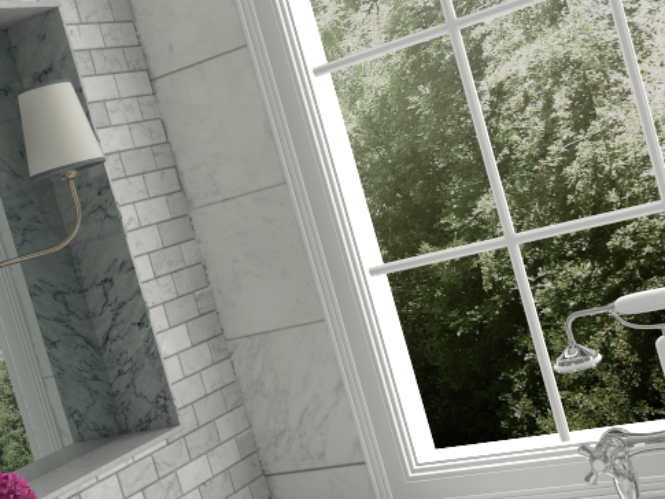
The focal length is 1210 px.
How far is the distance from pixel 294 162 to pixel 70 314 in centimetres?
69

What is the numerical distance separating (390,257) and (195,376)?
5.74m

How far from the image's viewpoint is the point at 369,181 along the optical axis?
8794mm

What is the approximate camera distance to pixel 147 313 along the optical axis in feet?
10.00

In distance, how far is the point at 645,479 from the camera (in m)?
2.78

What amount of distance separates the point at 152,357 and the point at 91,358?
17 centimetres

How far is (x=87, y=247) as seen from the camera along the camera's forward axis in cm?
310

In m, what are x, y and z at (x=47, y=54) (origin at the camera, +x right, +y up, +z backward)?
(-0.72, 0.49, -3.04)

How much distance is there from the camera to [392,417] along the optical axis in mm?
3072

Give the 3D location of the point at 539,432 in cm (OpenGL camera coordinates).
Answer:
(145, -128, -852)

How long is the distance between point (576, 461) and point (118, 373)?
117cm

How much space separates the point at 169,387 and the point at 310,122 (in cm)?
75

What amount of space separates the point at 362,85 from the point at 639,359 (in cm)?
270

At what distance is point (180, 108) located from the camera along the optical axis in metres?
3.22

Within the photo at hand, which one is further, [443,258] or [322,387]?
[322,387]

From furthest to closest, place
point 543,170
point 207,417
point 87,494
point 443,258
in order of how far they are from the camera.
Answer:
point 543,170, point 207,417, point 443,258, point 87,494

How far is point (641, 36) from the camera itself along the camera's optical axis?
25.1 feet

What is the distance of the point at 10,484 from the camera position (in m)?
2.17

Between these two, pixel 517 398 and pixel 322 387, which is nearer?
pixel 322 387

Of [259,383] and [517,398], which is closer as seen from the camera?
[259,383]

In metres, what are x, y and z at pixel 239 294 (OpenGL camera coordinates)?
(-0.25, -0.12, -3.24)

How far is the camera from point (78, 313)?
3109 millimetres

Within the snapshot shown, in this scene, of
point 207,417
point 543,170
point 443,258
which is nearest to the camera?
point 443,258
